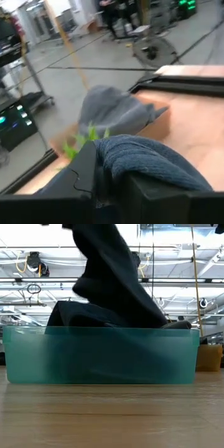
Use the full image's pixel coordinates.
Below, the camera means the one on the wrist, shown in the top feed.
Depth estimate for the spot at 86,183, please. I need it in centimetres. 6.3
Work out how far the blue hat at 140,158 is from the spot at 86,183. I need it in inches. 1.0
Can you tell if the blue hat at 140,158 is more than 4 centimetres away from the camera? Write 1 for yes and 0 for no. 1
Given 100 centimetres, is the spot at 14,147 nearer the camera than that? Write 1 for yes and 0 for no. 0
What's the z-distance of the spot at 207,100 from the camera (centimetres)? 55.6
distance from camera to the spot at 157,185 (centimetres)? 6.3
